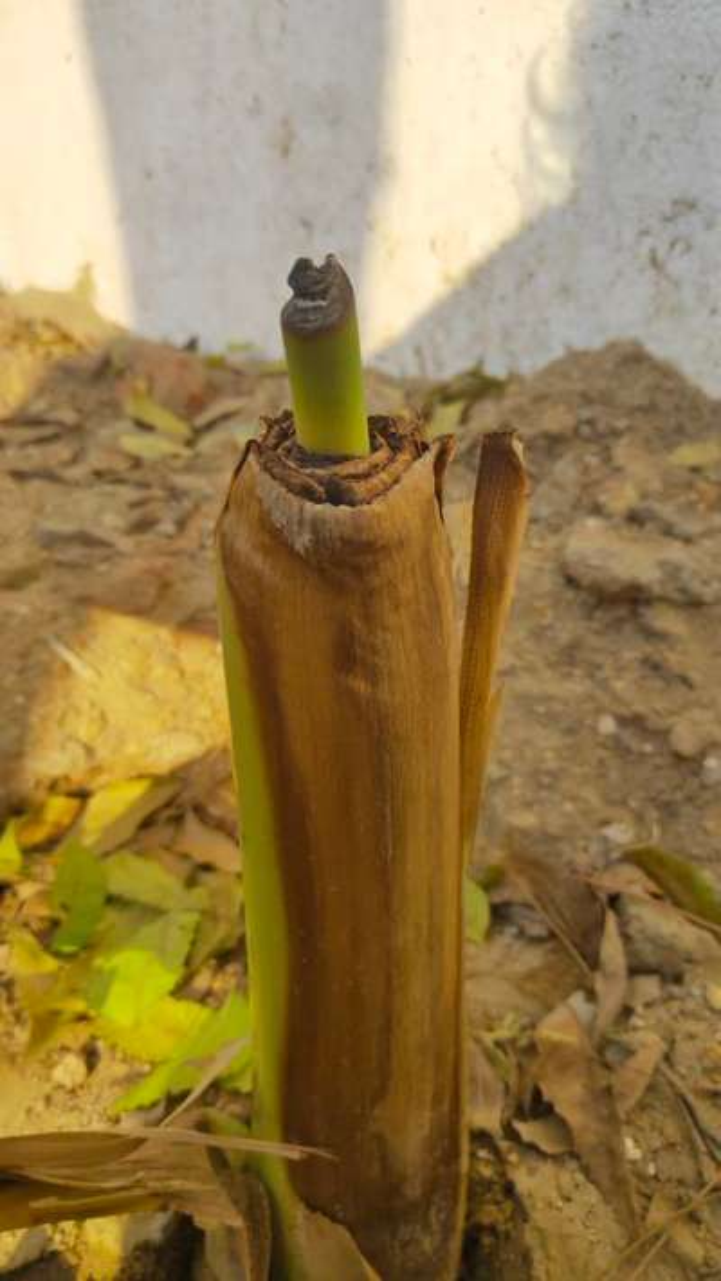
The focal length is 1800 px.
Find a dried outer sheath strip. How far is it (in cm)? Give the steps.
Pixel: (487, 609)
Edges: (465, 854), (505, 433)
Size in the image = sqrt((505 - 465)^2 + (854 - 433)^2) = 423 px
Actual size ≈ 13.9 cm
Depth = focal length * actual size / size in the image = 1800 * 13.9 / 423 = 59.1 cm
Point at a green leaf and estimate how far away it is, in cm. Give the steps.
Pixel: (197, 1058)
Edges: (114, 1110), (249, 1018)
Size in the image = sqrt((249 - 114)^2 + (1110 - 1018)^2) = 163 px
Actual size ≈ 7.1 cm
Depth = focal length * actual size / size in the image = 1800 * 7.1 / 163 = 78.4 cm
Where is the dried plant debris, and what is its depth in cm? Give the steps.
Pixel: (584, 1105)
Edges: (552, 1013), (631, 1229)
Size in the image = sqrt((631 - 552)^2 + (1229 - 1013)^2) = 230 px
Actual size ≈ 9.7 cm
Depth = focal length * actual size / size in the image = 1800 * 9.7 / 230 = 75.9 cm
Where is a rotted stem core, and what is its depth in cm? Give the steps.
Pixel: (325, 361)
Edges: (309, 258), (336, 454)
Size in the image = sqrt((336 - 309)^2 + (454 - 258)^2) = 198 px
Actual size ≈ 5.5 cm
Depth = focal length * actual size / size in the image = 1800 * 5.5 / 198 = 50.0 cm
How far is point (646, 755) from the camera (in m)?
0.96
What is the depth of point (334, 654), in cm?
54.0
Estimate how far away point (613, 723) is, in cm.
98.4
